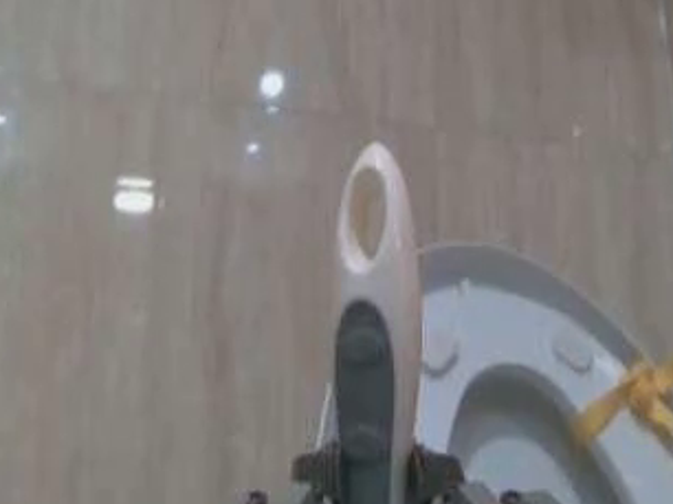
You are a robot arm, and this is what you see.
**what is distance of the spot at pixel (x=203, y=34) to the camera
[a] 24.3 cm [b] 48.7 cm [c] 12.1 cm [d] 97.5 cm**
[d] 97.5 cm

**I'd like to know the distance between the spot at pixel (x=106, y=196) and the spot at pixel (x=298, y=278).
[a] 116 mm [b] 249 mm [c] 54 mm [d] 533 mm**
[b] 249 mm

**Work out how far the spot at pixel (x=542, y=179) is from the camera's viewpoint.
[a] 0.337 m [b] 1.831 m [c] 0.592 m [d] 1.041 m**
[d] 1.041 m

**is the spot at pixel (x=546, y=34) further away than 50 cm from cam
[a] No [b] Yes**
[b] Yes

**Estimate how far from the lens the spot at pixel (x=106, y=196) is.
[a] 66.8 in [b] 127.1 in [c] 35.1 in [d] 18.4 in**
[c] 35.1 in

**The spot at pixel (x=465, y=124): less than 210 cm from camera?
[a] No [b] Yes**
[b] Yes

